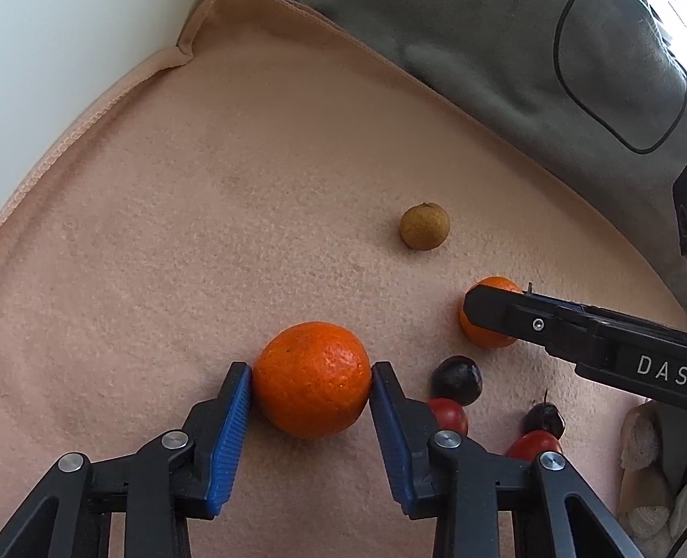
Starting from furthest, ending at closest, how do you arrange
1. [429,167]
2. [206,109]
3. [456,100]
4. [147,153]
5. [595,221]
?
[595,221]
[456,100]
[429,167]
[206,109]
[147,153]

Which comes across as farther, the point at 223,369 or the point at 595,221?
the point at 595,221

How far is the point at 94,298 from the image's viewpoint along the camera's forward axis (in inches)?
4.32

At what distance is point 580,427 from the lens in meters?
0.19

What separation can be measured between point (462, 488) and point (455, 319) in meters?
0.12

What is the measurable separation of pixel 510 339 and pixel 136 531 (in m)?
0.17

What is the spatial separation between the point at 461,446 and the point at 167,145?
0.565ft

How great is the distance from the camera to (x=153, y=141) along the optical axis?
148mm

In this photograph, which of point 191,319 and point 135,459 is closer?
point 135,459

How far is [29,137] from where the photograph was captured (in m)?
0.10

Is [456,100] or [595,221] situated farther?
[595,221]

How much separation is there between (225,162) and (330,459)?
0.461ft

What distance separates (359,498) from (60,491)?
0.344ft

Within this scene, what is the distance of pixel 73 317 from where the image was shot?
10.3 centimetres

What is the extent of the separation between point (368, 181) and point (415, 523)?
0.566 ft

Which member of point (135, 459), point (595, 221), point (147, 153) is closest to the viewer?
point (135, 459)

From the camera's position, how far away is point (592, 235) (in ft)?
0.96

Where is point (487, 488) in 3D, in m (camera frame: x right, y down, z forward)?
(0.031, 0.044, 0.062)

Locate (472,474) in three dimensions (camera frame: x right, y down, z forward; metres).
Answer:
(0.029, 0.043, 0.067)

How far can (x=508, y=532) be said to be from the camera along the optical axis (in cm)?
13.6

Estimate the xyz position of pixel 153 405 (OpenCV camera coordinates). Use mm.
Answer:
(-64, 44, 105)

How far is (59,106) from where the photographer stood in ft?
0.35

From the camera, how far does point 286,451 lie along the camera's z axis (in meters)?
0.12
